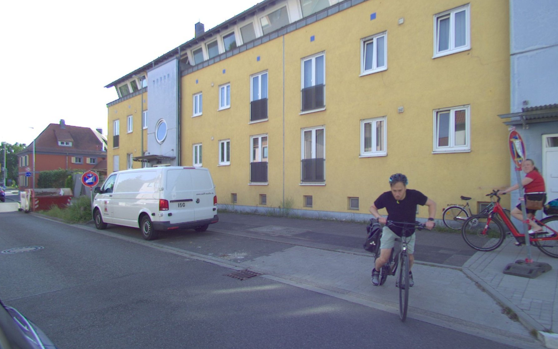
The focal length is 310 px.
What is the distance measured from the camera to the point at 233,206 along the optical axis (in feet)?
48.3

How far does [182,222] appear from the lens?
809cm

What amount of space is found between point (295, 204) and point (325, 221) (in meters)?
2.10

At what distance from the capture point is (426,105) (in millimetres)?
9363

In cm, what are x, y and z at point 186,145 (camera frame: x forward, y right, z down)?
(1806, -536, -165)

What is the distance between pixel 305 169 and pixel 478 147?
5.94 meters

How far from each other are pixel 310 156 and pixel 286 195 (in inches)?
73.1

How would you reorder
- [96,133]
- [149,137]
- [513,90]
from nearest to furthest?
[513,90] < [149,137] < [96,133]

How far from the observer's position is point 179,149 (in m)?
18.4

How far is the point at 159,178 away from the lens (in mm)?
7940

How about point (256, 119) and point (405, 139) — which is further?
point (256, 119)

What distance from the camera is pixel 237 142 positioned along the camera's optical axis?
1510 cm

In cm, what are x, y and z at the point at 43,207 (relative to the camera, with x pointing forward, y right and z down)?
(1732, -1310, 180)

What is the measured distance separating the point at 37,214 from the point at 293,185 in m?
13.7

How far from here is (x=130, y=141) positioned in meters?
23.0

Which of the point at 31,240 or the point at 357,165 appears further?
the point at 357,165

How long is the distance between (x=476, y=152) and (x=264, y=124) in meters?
8.26

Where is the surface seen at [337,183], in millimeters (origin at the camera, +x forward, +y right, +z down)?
(11393, 2133, 320)

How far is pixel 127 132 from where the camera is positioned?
926 inches

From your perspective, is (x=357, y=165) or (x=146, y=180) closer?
(x=146, y=180)

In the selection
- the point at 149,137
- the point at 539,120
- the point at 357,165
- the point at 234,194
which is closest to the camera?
the point at 539,120

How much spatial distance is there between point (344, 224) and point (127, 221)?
6.57 m

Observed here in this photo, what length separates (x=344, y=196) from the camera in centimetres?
1117
